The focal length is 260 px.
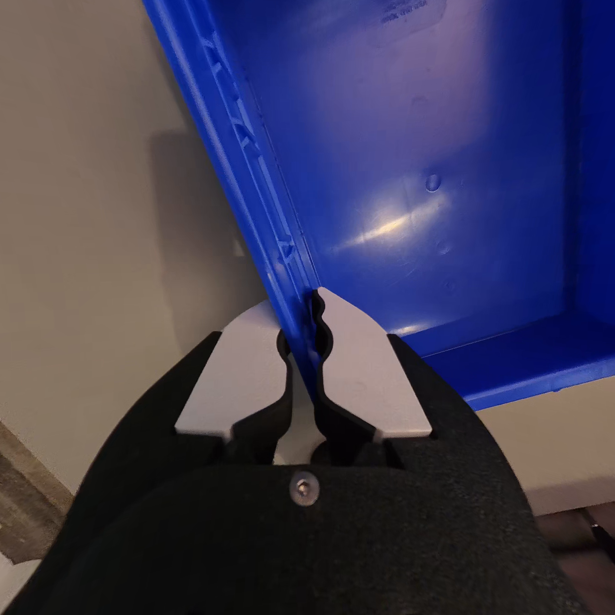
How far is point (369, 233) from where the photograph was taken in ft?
0.59

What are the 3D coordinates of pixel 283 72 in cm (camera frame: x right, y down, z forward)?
(-1.3, -13.4, 14.7)

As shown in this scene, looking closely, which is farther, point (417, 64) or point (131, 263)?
point (131, 263)

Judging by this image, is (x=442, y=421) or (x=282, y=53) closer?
(x=442, y=421)

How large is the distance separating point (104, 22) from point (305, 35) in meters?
0.11

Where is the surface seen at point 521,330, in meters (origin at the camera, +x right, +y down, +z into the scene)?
(0.168, 0.018, 0.203)

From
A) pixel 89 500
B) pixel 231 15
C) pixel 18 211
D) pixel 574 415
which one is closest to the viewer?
pixel 89 500

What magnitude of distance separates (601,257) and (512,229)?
5.8 centimetres

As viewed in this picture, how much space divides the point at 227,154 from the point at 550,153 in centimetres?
20.3

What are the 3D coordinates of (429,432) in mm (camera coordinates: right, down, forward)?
(30, 31, 64)

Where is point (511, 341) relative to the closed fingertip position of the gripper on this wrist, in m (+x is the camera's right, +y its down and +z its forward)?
(0.157, 0.034, 0.053)

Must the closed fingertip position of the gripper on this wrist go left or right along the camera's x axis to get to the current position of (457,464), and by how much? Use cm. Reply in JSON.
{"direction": "right", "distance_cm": 3.4}

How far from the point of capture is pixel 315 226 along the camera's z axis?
176 millimetres

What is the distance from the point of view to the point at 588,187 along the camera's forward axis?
0.17m

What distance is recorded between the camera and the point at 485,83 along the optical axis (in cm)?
15.1

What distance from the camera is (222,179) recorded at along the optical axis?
8.4cm

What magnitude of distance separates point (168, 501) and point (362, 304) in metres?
0.17

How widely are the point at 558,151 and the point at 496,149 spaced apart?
0.04m

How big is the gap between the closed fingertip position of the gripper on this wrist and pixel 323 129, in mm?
102

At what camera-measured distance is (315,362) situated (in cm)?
11.6

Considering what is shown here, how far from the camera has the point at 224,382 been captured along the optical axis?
75 mm

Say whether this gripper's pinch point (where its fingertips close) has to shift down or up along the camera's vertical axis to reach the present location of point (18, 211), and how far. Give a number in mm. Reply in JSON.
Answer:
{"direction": "up", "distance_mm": 57}

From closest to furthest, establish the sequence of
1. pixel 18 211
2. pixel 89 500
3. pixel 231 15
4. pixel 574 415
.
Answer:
pixel 89 500 → pixel 231 15 → pixel 18 211 → pixel 574 415

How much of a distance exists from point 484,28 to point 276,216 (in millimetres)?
159

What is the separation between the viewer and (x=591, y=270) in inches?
7.13

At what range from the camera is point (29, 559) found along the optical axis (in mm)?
1540

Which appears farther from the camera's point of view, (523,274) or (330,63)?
(523,274)
